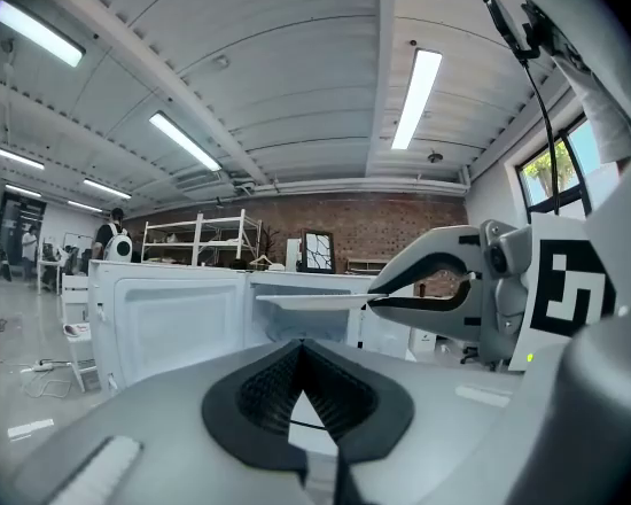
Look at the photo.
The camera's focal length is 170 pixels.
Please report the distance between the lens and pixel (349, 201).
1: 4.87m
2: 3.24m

2

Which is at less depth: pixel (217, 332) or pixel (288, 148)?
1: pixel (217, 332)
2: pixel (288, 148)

1

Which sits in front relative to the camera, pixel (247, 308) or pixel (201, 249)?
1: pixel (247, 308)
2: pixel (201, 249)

1

